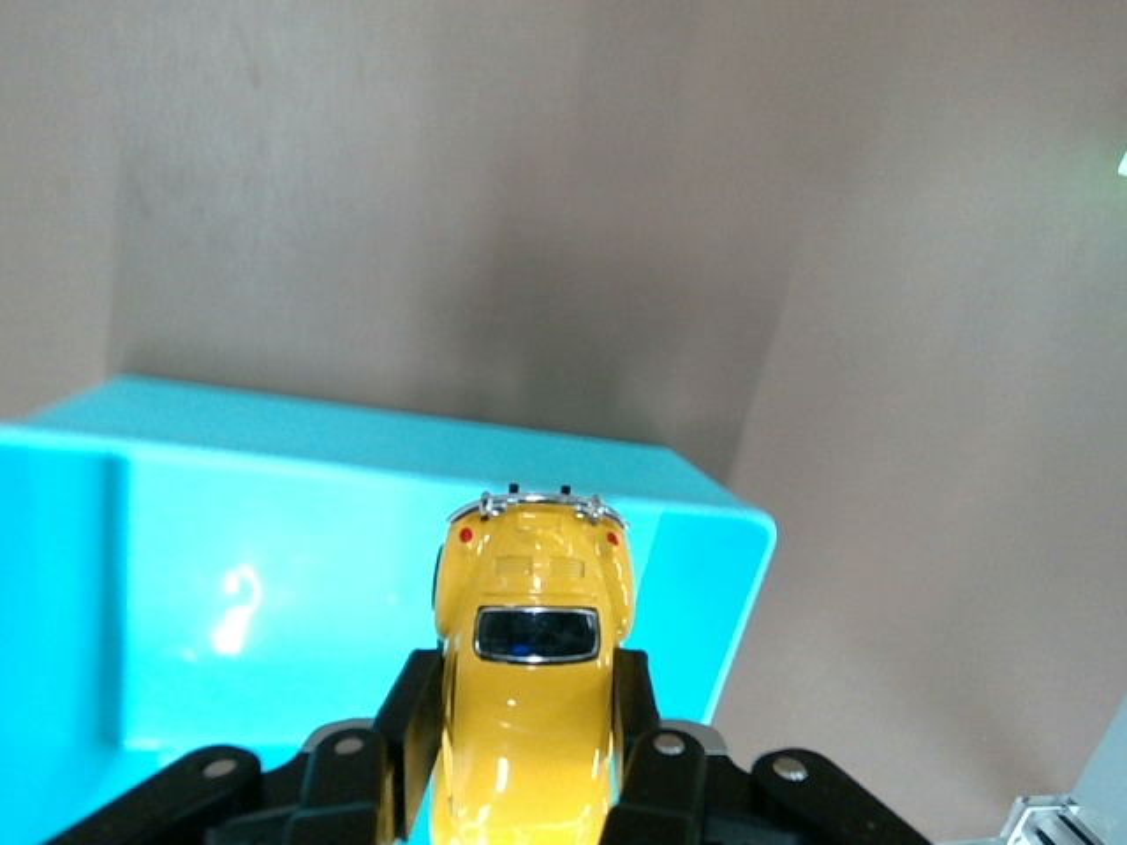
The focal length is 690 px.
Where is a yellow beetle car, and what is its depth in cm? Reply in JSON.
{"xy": [534, 580], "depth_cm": 14.1}
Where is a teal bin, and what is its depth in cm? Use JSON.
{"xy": [217, 550], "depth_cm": 35.5}
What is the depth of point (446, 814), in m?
0.147
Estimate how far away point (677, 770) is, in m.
0.109
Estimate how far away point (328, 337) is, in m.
0.330
